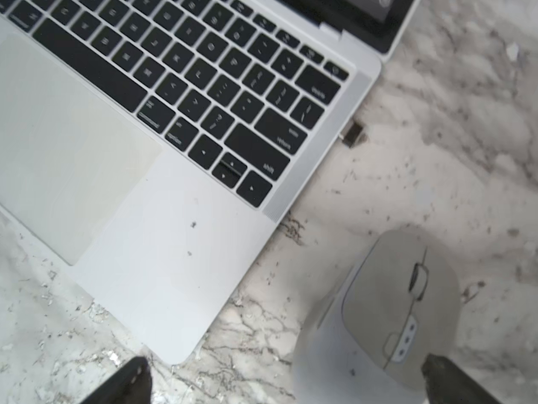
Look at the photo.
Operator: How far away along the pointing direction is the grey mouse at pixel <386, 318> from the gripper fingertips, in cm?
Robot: 3.6cm.
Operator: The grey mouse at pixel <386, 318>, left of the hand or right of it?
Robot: Right.
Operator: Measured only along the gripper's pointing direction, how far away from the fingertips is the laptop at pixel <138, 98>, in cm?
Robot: 13.2cm.
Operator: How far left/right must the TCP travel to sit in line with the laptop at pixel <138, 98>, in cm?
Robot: Left 9.3cm.
